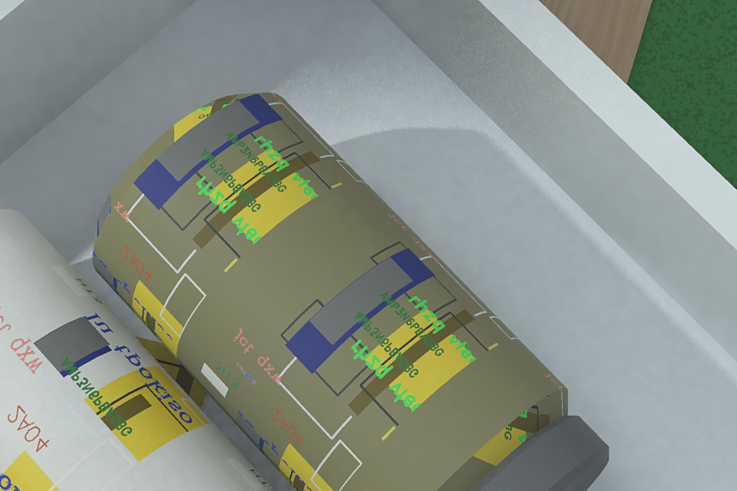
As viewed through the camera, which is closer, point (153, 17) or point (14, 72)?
point (14, 72)

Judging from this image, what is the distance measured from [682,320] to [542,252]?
0.044 metres

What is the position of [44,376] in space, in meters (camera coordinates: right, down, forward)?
(-0.081, 0.033, 0.493)

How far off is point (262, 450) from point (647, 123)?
0.130m

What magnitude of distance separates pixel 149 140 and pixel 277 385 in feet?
0.382

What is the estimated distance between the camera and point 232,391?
504 millimetres

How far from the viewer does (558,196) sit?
57.0 centimetres

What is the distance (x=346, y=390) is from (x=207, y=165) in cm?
6.9

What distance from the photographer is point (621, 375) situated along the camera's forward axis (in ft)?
1.814

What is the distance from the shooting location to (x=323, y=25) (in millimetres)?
589

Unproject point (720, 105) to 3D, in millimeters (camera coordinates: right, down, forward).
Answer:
(104, -41, 581)

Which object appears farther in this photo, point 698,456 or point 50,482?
point 698,456

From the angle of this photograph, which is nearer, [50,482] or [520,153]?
[50,482]

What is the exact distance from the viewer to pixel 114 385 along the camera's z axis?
0.497m

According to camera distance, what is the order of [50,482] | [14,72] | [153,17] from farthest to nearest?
[153,17], [14,72], [50,482]

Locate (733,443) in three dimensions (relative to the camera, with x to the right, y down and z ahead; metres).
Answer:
(0.101, 0.055, 0.546)

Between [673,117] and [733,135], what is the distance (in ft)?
0.059

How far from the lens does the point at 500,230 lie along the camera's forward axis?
0.567 metres

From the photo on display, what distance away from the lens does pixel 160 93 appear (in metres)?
0.584

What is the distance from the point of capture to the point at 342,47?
1.924 feet

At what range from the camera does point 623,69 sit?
1.916ft

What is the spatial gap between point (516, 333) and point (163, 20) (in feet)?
0.461

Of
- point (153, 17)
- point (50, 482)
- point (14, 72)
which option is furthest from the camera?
point (153, 17)
